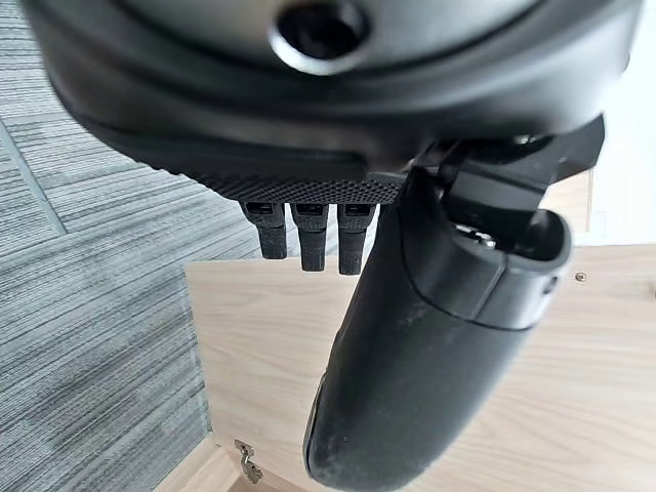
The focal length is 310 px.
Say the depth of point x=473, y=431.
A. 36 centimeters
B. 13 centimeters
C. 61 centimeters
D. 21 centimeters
A. 36 centimeters
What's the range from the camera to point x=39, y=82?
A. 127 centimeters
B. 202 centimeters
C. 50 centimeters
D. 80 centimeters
C. 50 centimeters
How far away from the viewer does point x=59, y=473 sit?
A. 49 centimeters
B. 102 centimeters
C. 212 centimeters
A. 49 centimeters
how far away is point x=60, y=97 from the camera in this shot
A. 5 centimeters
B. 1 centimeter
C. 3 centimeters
A. 5 centimeters
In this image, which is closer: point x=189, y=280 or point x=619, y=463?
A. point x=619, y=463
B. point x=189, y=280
A. point x=619, y=463
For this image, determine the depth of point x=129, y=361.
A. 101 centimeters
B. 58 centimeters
B. 58 centimeters
